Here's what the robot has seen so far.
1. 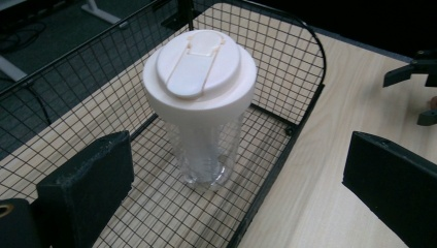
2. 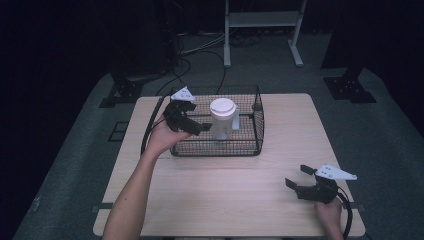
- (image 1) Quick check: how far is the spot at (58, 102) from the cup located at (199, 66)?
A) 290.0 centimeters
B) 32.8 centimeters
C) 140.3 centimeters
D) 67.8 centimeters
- C)
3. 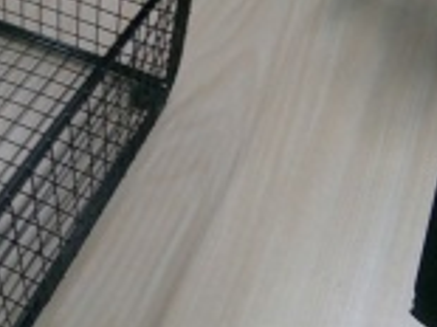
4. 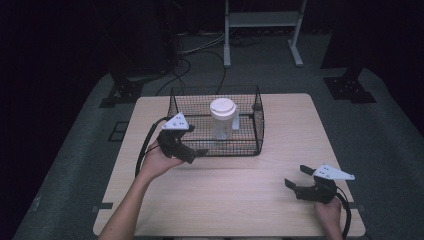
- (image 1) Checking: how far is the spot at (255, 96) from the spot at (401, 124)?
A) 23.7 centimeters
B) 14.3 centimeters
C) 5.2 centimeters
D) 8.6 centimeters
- A)
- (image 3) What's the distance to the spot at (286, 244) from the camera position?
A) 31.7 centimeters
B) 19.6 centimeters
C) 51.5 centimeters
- A)
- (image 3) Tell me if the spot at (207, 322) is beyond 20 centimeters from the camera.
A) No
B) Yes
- B)
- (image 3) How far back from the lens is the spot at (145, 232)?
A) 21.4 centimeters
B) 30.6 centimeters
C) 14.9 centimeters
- B)
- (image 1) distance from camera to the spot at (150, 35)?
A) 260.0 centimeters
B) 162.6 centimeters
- B)
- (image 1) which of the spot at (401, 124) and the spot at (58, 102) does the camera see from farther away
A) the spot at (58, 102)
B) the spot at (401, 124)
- A)
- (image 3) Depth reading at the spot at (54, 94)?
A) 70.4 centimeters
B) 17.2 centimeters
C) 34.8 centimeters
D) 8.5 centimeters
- C)
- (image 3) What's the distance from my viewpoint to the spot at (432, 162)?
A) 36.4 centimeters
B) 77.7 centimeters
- A)
